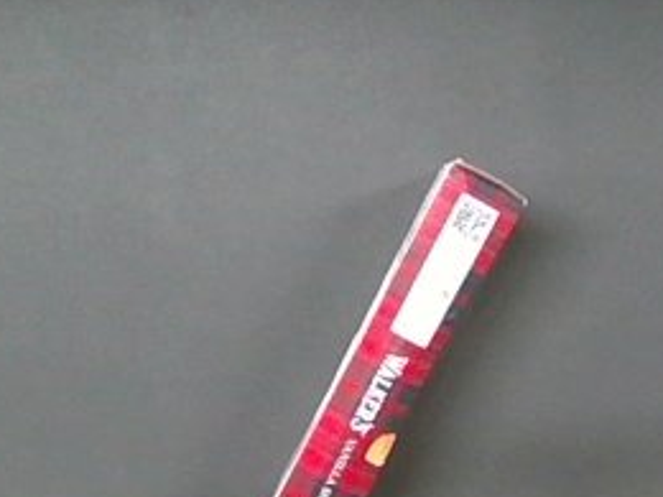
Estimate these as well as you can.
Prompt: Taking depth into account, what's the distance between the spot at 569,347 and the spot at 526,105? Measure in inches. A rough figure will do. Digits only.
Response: 5

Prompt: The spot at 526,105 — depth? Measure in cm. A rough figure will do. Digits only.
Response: 55

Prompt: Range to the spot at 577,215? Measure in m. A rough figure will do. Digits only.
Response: 0.55

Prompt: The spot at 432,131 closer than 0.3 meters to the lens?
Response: Nope.

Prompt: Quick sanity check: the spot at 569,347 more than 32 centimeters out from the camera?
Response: Yep.

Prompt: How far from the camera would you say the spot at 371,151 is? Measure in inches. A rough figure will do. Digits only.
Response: 22

